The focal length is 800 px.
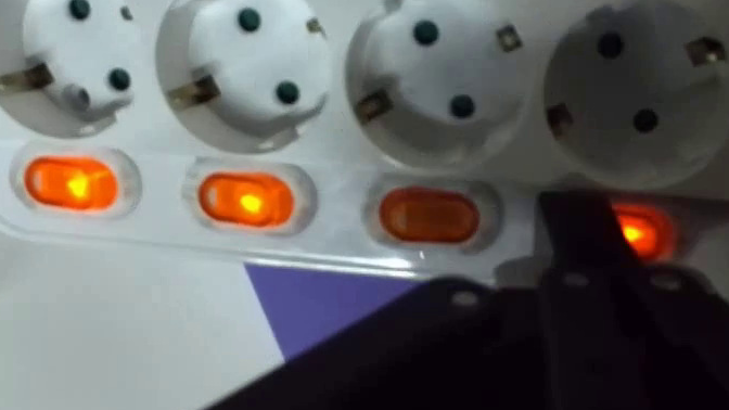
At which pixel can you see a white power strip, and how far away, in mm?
[337, 238], 184 mm

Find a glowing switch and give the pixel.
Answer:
(647, 232)

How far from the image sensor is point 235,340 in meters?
0.242

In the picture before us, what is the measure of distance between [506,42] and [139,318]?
0.459 feet

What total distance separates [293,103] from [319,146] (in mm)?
21

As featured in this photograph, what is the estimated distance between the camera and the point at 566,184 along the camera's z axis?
168 millimetres

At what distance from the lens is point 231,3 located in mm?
186

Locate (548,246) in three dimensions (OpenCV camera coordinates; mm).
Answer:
(35, 8, 149)

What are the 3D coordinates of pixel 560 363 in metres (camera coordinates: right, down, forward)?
(0.024, 0.020, 0.098)

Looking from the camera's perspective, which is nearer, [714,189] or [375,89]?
[714,189]

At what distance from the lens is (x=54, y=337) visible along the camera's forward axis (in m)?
0.253

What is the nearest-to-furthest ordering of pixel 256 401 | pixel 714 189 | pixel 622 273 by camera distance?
pixel 256 401, pixel 622 273, pixel 714 189

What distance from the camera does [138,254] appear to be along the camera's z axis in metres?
0.240

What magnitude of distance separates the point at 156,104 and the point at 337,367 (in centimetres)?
9.6

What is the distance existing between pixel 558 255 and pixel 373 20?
66 millimetres

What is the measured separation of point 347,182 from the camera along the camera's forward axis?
0.586 ft

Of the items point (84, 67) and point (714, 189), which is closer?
point (714, 189)

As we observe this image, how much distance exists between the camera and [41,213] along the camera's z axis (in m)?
0.197

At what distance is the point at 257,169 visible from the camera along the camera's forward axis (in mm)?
181
